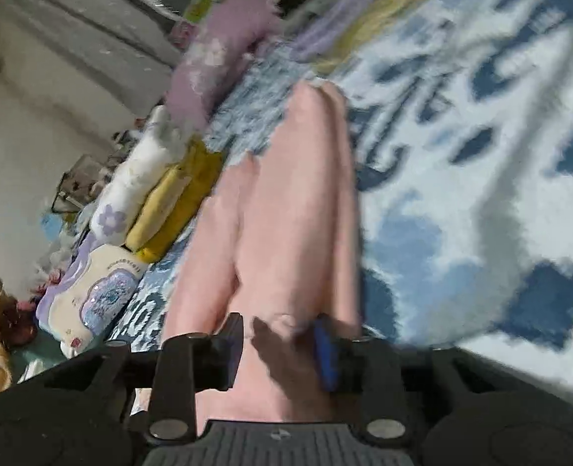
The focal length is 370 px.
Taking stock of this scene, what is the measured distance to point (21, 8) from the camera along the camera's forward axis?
4.758 ft

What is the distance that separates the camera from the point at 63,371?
68mm

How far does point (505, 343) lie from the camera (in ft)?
0.307

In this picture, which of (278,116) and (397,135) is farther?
(278,116)

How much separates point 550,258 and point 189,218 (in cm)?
52.7

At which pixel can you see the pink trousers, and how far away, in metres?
(292,222), 0.201 metres

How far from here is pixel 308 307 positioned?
0.160 meters

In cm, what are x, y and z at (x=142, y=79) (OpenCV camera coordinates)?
(-79.2, -85.0, 180.7)

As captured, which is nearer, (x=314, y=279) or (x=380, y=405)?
(x=380, y=405)

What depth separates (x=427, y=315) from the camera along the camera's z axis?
0.126m

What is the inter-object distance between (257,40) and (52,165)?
1.612m

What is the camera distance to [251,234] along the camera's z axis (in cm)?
25.4

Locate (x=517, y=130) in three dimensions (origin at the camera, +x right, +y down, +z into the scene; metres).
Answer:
(0.099, -0.044, 0.132)

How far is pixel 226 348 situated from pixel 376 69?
0.963ft

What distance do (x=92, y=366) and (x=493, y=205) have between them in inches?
5.57

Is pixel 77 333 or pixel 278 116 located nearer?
pixel 278 116

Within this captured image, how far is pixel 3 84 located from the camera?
6.232ft

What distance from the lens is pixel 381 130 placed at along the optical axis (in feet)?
0.771
